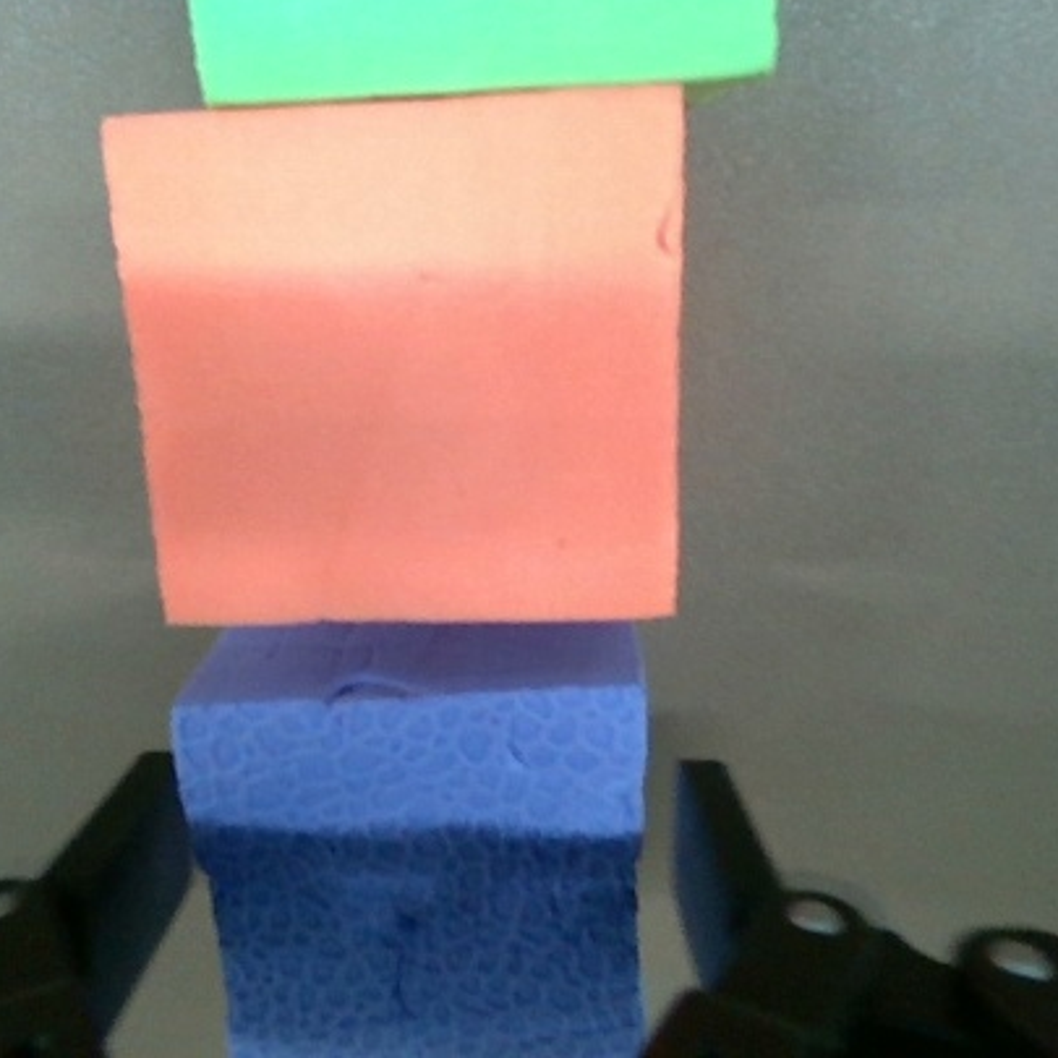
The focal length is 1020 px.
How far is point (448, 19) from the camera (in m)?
0.097
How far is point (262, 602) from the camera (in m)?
0.110
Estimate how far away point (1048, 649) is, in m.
0.177
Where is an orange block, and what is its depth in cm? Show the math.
Location: (403, 306)
Edge pixels: (137, 371), (675, 350)
Size in the image = √((675 - 137)² + (371 - 350)²) = 538 px
Actual size ≈ 5.5 cm
Depth = focal length × actual size / size in the image = 1020 × 5.5 / 538 = 10.4 cm
